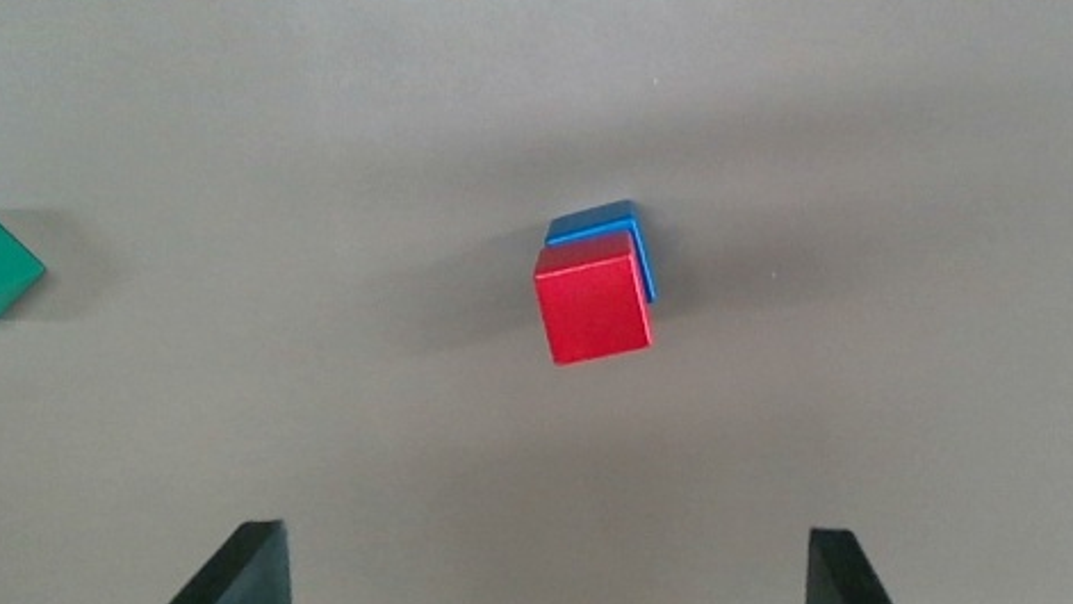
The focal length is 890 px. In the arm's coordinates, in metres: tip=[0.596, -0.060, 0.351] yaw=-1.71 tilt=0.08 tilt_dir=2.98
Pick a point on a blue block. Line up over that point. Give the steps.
Blue block: at (604, 219)
Spot straight below the gripper: (589, 221)
Gap right in the picture ≈ 0.008 m
Gap up in the picture ≈ 0.000 m
Picture right, in the arm's axes = (cos(yaw), sin(yaw)) = (cos(-1.71), sin(-1.71)) = (-0.139, -0.990)
Picture up, in the arm's axes = (-sin(yaw), cos(yaw)) = (0.990, -0.139)
Move = gap right · picture right + gap up · picture up = 0.008 · (-0.139, -0.990) + 0.000 · (0.990, -0.139) = (-0.001, -0.008) m
New position = tip + move = (0.596, -0.060) + (-0.001, -0.008) = (0.595, -0.068) m
Length of the move = √((-0.001)² + (-0.008)²) = 0.008 m
Lined up before the move (within 0.02 m)? 0.008 < 0.02, so yes
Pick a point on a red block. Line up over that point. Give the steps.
Red block: at (591, 279)
Spot straight below the gripper: (589, 221)
Gap right in the picture ≈ 0.002 m
Gap up in the picture ≈ -0.018 m
Picture right, in the arm's axes = (cos(yaw), sin(yaw)) = (cos(-1.71), sin(-1.71)) = (-0.139, -0.990)
Picture up, in the arm's axes = (-sin(yaw), cos(yaw)) = (0.990, -0.139)
Move = gap right · picture right + gap up · picture up = 0.002 · (-0.139, -0.990) + (-0.018) · (0.990, -0.139) = (-0.018, 0.001) m
New position = tip + move = (0.596, -0.060) + (-0.018, 0.001) = (0.578, -0.059) m
Length of the move = √((-0.018)² + 0.001²) = 0.018 m
Lined up before the move (within 0.02 m)? 0.018 < 0.02, so yes
